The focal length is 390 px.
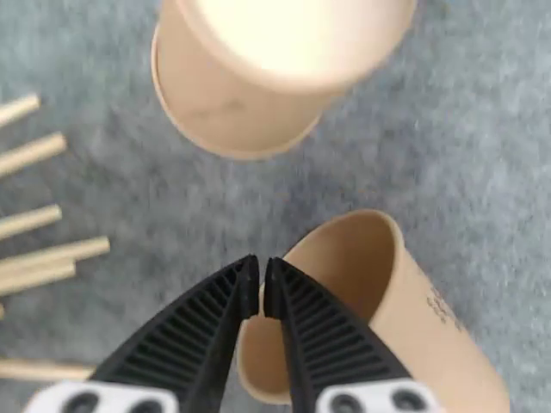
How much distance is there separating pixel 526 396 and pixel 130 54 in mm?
246

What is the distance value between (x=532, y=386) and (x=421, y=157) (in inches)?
5.30

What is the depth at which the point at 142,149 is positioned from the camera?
153 millimetres

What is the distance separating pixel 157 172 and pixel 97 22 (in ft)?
0.194

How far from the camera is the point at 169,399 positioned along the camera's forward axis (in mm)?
74

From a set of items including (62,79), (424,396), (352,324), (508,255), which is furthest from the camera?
(508,255)

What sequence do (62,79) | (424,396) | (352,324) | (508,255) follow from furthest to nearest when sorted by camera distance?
(508,255)
(62,79)
(352,324)
(424,396)

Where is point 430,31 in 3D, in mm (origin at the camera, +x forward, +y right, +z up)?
(171, 69, 75)

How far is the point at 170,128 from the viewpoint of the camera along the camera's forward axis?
15.4 centimetres

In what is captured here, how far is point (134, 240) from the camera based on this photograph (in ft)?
0.512

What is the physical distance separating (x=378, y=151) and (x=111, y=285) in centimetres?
12.5

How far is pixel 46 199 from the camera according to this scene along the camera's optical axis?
14.8 cm

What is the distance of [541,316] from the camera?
19.5cm

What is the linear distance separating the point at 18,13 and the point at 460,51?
0.179m

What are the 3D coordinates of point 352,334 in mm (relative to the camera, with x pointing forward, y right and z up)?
(95, 20, -32)

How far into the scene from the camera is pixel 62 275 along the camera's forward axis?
0.152 m

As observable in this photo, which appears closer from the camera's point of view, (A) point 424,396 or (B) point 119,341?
(A) point 424,396

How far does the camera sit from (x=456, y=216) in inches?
7.15

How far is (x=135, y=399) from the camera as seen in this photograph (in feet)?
0.237

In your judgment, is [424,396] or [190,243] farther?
[190,243]

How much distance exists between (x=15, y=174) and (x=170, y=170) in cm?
5.6

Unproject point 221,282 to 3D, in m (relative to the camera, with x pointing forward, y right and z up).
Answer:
(0.118, -0.015, -0.024)

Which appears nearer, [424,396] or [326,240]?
[424,396]
